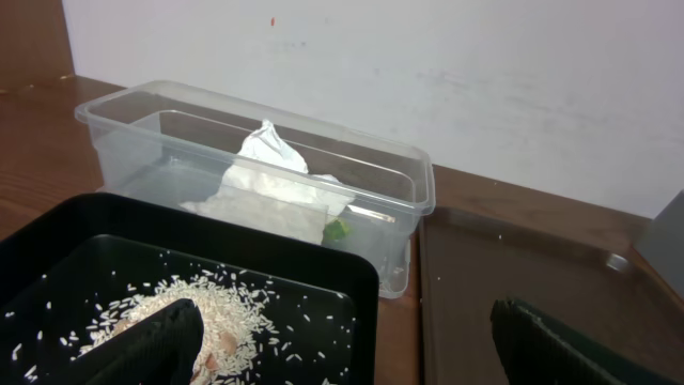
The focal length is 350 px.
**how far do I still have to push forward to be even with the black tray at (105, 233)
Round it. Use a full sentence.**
The forward distance from the fingertips along the gripper's axis to the black tray at (105, 233) is 20 cm.

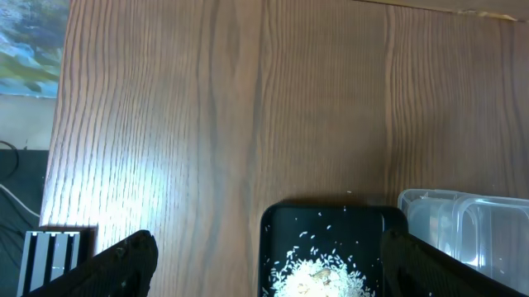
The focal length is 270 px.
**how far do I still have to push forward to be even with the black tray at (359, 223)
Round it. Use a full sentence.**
The forward distance from the fingertips along the gripper's axis to the black tray at (359, 223) is 22 cm.

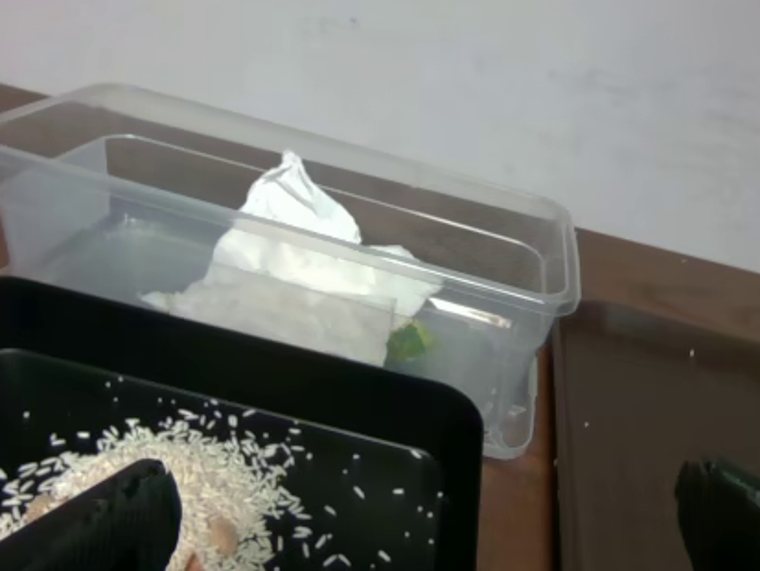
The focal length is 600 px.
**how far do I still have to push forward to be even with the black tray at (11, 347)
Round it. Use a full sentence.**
The forward distance from the fingertips along the gripper's axis to the black tray at (11, 347) is 20 cm.

